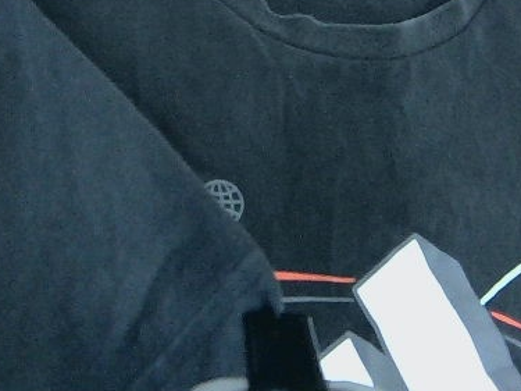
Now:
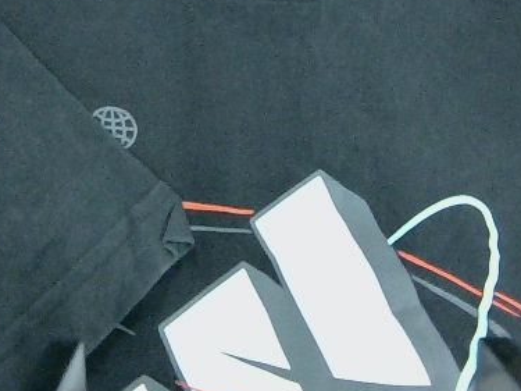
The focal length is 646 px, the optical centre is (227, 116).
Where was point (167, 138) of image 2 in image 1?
[272, 209]
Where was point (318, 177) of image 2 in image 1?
[414, 240]
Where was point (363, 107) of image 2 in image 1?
[453, 166]
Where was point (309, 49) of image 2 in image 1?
[400, 108]
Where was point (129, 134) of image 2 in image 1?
[237, 207]
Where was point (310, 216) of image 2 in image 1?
[408, 281]
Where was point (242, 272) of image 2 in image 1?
[347, 341]
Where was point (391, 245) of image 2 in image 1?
[483, 305]
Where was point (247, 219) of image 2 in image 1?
[350, 287]
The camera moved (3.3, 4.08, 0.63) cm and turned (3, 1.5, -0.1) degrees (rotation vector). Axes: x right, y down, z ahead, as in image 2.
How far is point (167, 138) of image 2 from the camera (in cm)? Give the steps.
Same point in image 1: (272, 209)
Lens distortion: small
Corrected for the turn = (272, 209) rotated by (-3, -1.5, 0.1) degrees = (255, 244)
Shift in y = 244 − 138 = 106 px
Pixels from centre = 244 − 116 = 128 px
Depth = (focal length × move down − pixels from centre × move ahead) / shift = (646 × 4.08 − 128 × 0.63) / 106 = (2635.68 − 80.64) / 106 = 2555.04 / 106 = 24.1 cm
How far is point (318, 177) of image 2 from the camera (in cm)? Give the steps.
Same point in image 1: (414, 240)
Lens distortion: small
Corrected for the turn = (414, 240) rotated by (-3, -1.5, 0.1) degrees = (398, 275)
Shift in y = 275 − 177 = 98 px
Pixels from centre = 275 − 116 = 159 px
Depth = (focal length × move down − pixels from centre × move ahead) / shift = (646 × 4.08 − 159 × 0.63) / 98 = (2635.68 − 100.17) / 98 = 2535.51 / 98 = 25.9 cm
